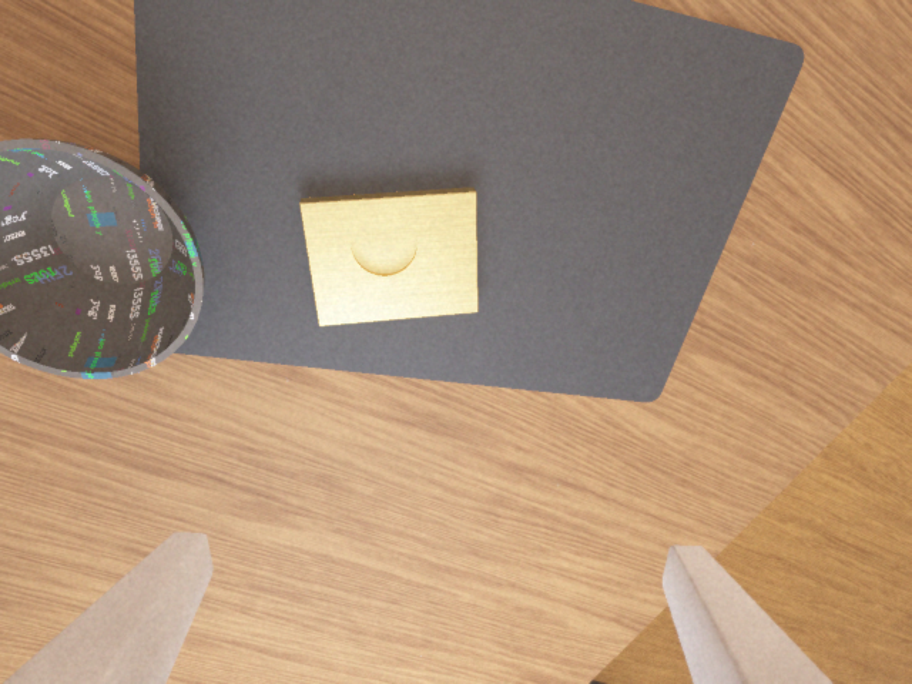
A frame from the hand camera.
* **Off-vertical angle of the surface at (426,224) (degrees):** 90
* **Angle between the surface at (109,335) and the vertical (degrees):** 24
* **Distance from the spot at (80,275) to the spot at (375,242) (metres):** 0.150
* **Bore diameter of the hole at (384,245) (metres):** 0.035
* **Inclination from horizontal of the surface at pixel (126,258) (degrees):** 0
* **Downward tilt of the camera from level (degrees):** 60
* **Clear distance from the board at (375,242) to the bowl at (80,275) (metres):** 0.052
